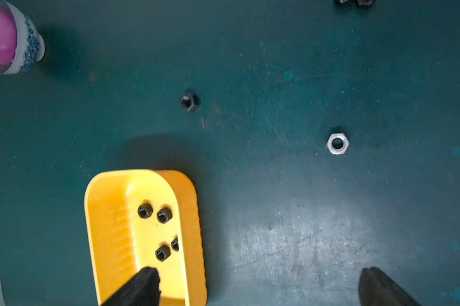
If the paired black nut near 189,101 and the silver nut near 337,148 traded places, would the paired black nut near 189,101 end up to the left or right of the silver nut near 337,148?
right
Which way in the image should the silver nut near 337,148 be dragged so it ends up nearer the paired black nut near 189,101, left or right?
left
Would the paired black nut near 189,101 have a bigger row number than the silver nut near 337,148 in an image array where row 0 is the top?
no
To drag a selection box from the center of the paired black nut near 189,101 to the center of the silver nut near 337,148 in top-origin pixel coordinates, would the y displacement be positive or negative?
positive
